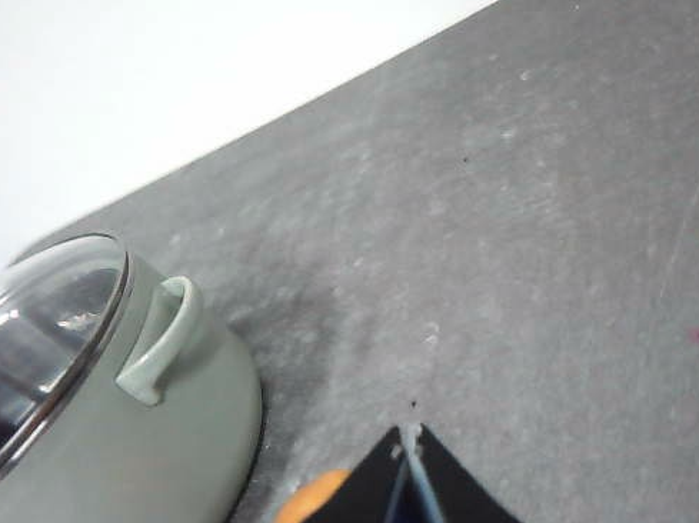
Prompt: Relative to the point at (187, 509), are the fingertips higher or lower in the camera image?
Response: higher

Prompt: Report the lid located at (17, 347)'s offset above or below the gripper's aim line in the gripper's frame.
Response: 11.0 cm down

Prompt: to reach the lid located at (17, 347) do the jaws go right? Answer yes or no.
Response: no

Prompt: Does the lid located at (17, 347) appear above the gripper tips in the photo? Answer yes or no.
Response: yes

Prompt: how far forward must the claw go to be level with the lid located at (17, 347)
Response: ~29.9 cm

